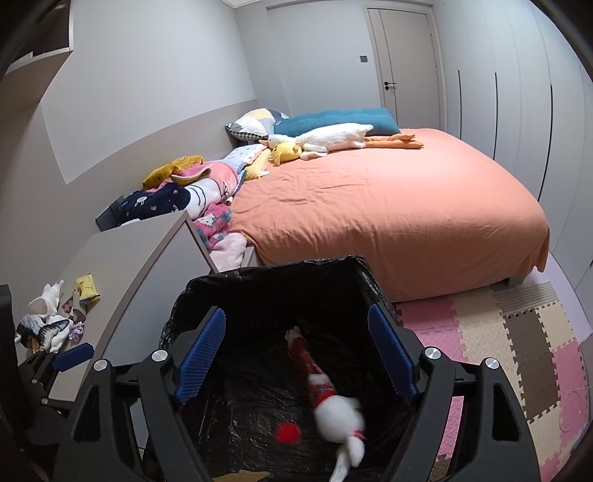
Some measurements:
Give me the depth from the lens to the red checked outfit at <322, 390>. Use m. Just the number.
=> 0.344
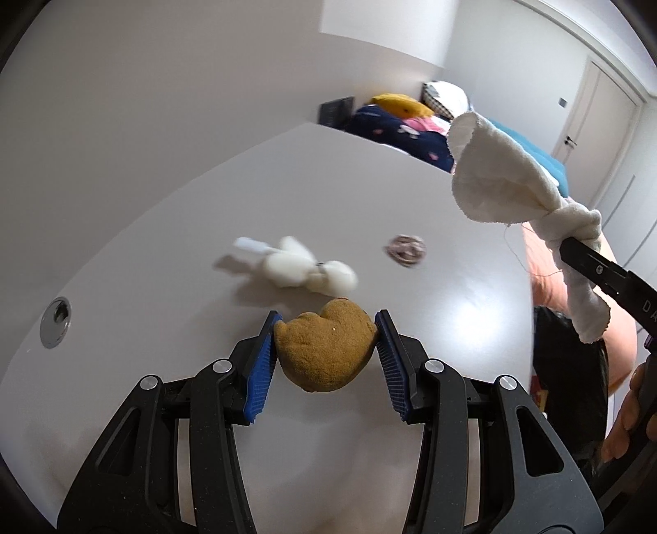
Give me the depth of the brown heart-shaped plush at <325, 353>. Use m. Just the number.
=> 0.092
